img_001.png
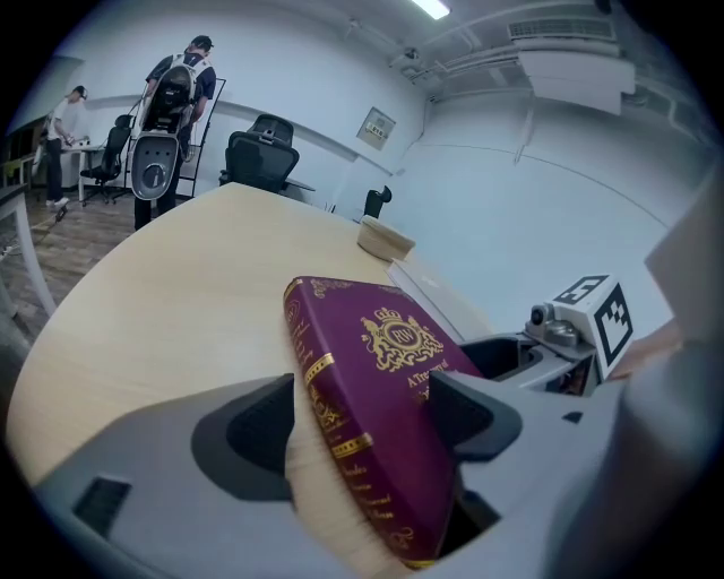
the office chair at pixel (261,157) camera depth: 89.5 centimetres
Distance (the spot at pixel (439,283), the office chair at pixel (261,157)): 135.5 centimetres
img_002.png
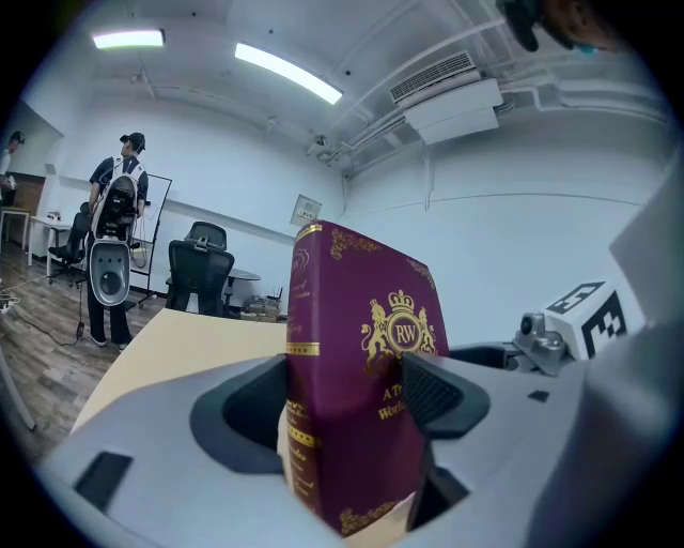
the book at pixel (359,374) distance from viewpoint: 7.6 centimetres
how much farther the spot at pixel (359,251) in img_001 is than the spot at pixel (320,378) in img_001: 36.9 centimetres
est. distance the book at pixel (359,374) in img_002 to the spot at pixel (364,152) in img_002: 318.4 centimetres
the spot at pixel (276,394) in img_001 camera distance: 6.1 centimetres
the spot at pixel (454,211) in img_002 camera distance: 135.0 centimetres
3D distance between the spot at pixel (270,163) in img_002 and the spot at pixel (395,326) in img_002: 303.1 centimetres
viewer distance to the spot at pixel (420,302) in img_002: 12.3 centimetres
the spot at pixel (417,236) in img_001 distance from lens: 204.6 centimetres
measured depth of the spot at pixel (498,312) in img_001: 120.6 centimetres
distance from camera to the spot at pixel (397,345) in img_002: 9.6 centimetres
